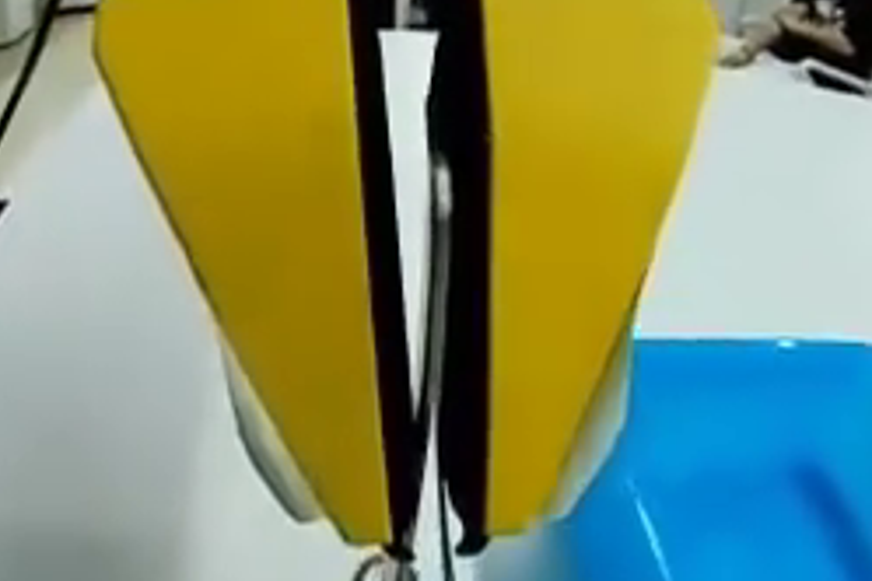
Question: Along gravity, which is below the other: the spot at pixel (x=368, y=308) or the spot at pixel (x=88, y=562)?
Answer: the spot at pixel (x=88, y=562)

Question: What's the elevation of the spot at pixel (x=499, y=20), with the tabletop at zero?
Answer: 155 millimeters

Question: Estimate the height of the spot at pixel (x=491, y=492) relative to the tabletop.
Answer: 124 millimeters

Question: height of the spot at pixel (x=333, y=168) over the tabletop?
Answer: 145 millimeters

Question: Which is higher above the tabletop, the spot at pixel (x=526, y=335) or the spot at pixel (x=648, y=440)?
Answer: the spot at pixel (x=526, y=335)

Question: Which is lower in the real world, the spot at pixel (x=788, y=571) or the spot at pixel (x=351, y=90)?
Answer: the spot at pixel (x=788, y=571)

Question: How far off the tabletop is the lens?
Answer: 167 millimeters

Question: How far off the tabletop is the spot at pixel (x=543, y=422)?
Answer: 129 millimeters

